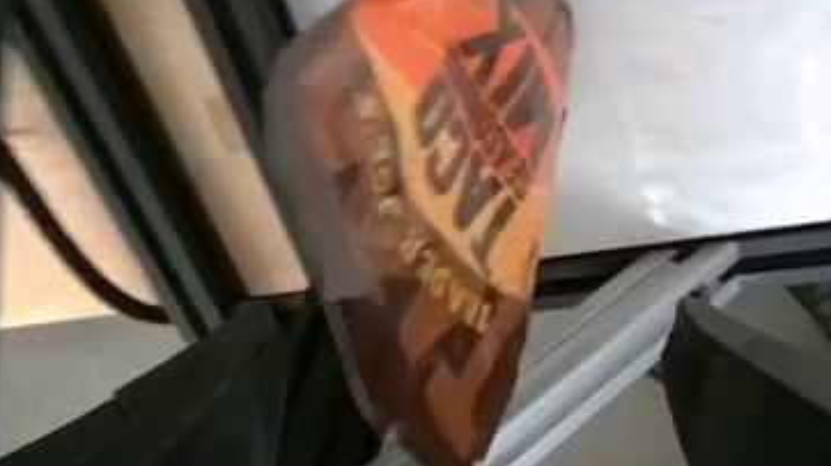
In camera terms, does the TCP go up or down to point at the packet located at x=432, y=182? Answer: up
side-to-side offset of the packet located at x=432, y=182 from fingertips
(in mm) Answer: 5 to the left
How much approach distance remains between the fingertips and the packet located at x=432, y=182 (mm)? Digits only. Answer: 27
